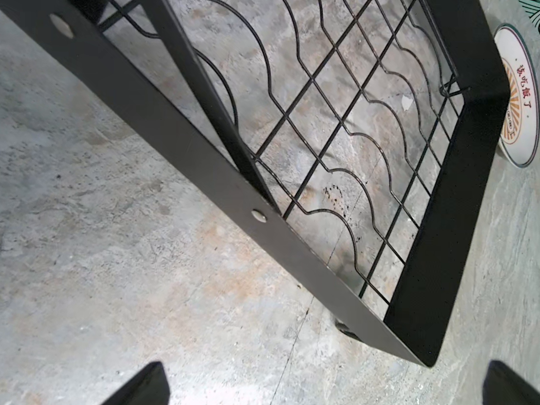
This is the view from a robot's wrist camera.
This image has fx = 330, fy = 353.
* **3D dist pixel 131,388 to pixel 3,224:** 4.3 in
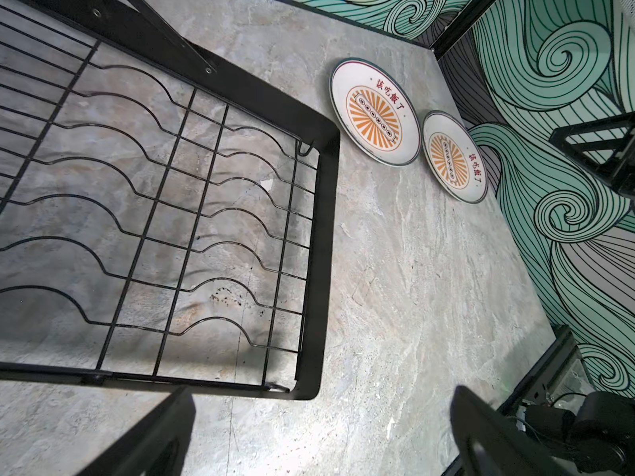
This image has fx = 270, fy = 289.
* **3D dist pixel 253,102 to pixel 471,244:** 17.9 in
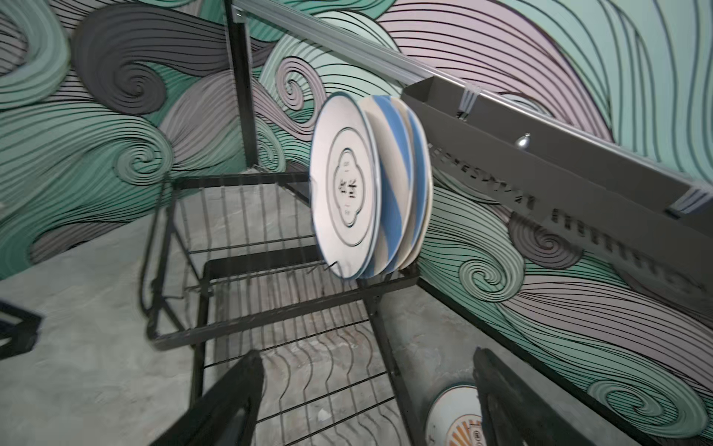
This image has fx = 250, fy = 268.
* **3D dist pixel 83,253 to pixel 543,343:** 36.9 in
